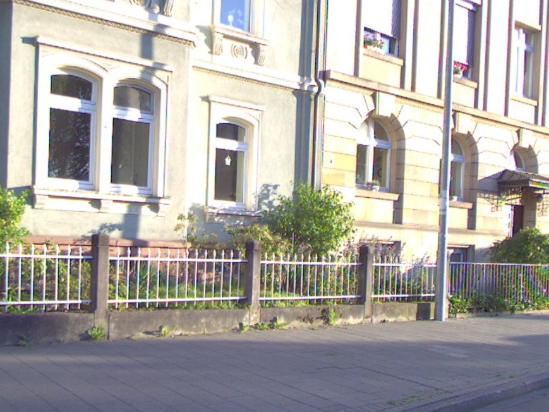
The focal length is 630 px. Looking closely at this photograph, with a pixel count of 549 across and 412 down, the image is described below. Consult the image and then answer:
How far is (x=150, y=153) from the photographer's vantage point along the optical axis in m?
11.5

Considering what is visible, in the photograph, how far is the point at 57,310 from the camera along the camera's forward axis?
758 centimetres

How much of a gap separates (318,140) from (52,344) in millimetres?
9844

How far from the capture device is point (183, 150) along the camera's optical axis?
11710 millimetres

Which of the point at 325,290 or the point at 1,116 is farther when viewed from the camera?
the point at 325,290

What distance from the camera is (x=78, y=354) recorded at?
6.72 m

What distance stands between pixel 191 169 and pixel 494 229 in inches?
451

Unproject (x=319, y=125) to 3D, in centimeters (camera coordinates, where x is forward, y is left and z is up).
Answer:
(1566, -103, 186)

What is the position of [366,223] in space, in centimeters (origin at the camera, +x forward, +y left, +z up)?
(1686, -234, -46)

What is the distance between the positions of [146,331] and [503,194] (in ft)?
51.6

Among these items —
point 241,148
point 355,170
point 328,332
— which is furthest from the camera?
point 355,170

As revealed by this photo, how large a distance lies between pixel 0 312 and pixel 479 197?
16.5m

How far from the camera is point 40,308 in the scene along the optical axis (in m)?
7.57

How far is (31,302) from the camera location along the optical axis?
759cm

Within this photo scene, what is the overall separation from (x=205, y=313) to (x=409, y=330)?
3.47m

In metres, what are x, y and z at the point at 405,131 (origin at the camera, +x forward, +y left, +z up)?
(18.12, -3.53, 1.96)

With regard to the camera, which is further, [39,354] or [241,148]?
[241,148]

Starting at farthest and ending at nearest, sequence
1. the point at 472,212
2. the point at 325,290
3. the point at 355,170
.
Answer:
the point at 472,212, the point at 355,170, the point at 325,290

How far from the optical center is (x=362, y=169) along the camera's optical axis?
20.1m

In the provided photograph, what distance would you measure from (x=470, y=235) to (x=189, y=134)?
10298 mm

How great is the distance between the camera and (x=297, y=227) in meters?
14.2

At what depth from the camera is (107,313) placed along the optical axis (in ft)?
26.1

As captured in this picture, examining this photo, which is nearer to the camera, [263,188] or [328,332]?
[328,332]
